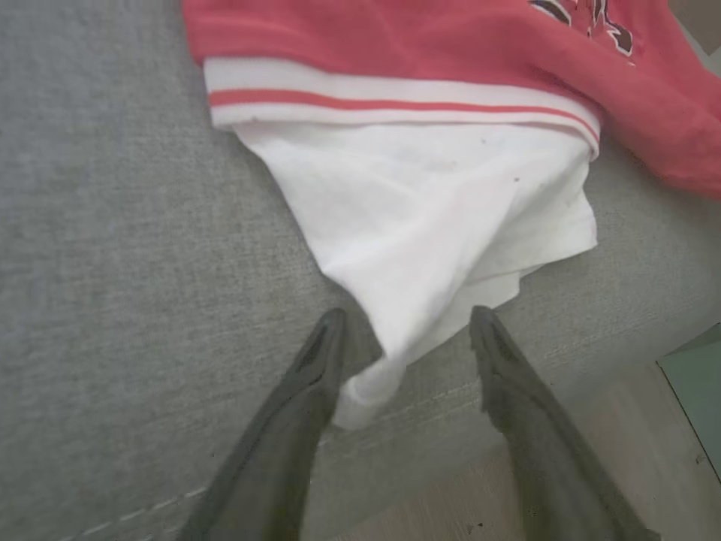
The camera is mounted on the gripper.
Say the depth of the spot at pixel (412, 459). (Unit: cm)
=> Depth: 13.1 centimeters.
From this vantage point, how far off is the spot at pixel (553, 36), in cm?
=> Maybe 13.0 centimeters.
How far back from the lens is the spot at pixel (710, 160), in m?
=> The spot at pixel (710, 160) sits about 0.171 meters away.
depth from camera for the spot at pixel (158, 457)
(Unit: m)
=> Close to 0.093 meters.
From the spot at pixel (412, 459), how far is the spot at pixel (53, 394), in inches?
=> approx 4.2 inches
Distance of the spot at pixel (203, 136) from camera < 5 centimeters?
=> No
